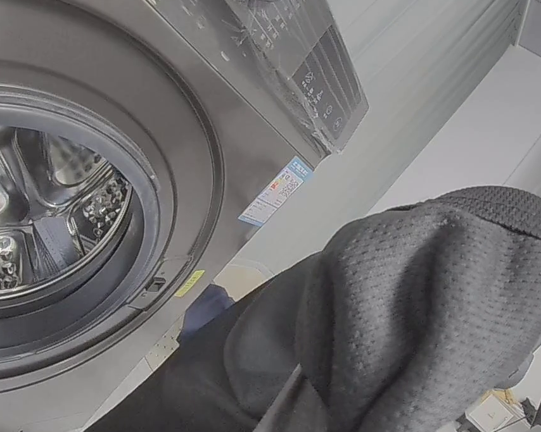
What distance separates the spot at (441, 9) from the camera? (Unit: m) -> 1.208 metres from the camera.
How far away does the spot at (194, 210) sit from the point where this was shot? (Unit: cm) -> The spot at (194, 210) sits about 36.7 centimetres away.
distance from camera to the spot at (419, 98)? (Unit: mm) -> About 1701 millimetres.
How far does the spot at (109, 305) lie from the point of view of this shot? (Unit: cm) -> About 38.7 centimetres.
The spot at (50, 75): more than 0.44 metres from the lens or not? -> nope
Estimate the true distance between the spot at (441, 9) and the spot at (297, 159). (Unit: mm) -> Close to 1409 millimetres.
